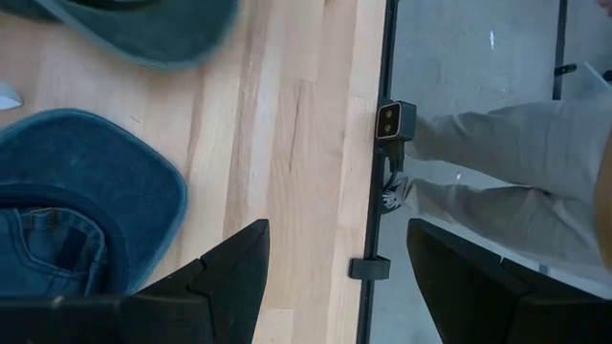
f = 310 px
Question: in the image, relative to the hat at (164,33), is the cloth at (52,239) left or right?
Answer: left

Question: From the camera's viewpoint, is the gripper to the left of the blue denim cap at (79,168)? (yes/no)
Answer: no

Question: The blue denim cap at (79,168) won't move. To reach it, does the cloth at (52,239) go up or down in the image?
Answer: up

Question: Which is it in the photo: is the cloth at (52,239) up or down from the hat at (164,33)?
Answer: down

